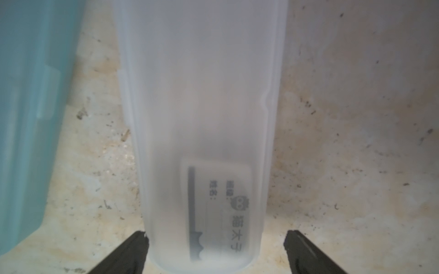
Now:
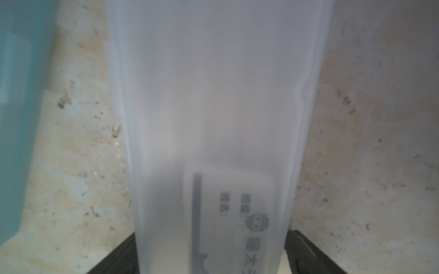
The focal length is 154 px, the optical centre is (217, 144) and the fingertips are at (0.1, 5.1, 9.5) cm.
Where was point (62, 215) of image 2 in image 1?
[80, 209]
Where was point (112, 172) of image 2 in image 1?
[121, 170]
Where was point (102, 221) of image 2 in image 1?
[113, 212]
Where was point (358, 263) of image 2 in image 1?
[331, 239]
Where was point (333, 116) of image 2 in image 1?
[298, 117]
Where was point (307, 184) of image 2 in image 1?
[282, 173]
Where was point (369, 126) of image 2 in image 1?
[327, 123]
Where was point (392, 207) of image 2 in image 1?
[353, 189]
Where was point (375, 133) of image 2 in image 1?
[333, 129]
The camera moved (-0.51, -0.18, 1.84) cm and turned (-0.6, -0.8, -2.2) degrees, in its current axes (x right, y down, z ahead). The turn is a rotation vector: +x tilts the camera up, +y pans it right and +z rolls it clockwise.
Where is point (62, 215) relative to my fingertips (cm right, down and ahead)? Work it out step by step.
In image 1: (80, 209)
Lens distortion: small
Corrected for the turn = (80, 209) rotated by (0.6, 0.8, 2.2) degrees = (82, 201)
Disparity in x = 82 - 62 = 20 px
Pixels from centre = 82 - 217 = -135 px
Depth = (focal length * move right - pixels from centre * move ahead) / disparity = (154 * (-0.51) - (-135) * 1.84) / 20 = (-78.54 - (-248.4)) / 20 = 169.86 / 20 = 8.5 cm
Right of the camera ≈ -8.6 cm
Down from the camera ≈ 3.7 cm
Offset = (right, down, depth) - fingertips = (-8.6, 3.7, 8.5) - (0.1, 5.1, 9.5) = (-8.7, -1.4, -1.0) cm
Between the fingers? no
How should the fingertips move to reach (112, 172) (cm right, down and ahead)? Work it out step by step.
In image 1: (121, 170)
Lens distortion: small
Corrected for the turn = (121, 170) rotated by (0.6, 0.8, 2.2) degrees = (123, 165)
Disparity in x = 123 - 112 = 11 px
Pixels from centre = 123 - 217 = -94 px
Depth = (focal length * move right - pixels from centre * move ahead) / disparity = (154 * (-0.51) - (-94) * 1.84) / 11 = (-78.54 - (-172.96)) / 11 = 94.42 / 11 = 8.6 cm
Right of the camera ≈ -5.9 cm
Down from the camera ≈ 1.4 cm
Offset = (right, down, depth) - fingertips = (-5.9, 1.4, 8.6) - (0.1, 5.1, 9.5) = (-6.0, -3.7, -0.9) cm
Between the fingers? no
